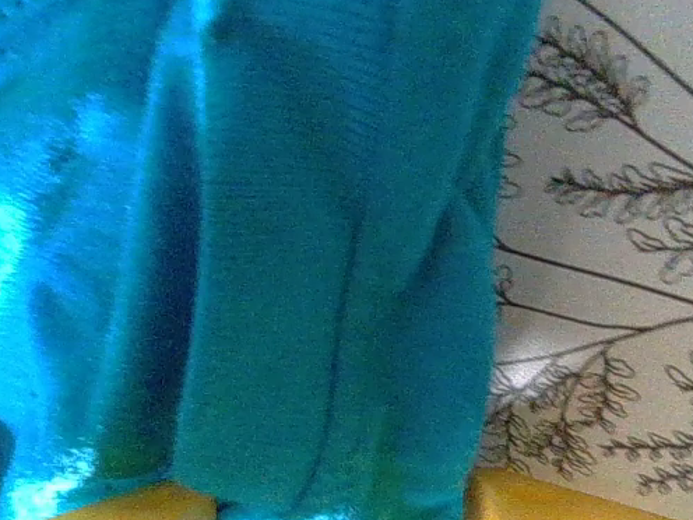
* **the point at [246, 470] camera range:** 0.074m
* **the point at [425, 515] camera range:** 0.081m
* **the point at [653, 457] camera range:** 0.078m
* **the point at [113, 515] camera range:** 0.072m
* **the point at [217, 76] camera range:** 0.066m
* **the point at [577, 305] camera range:** 0.075m
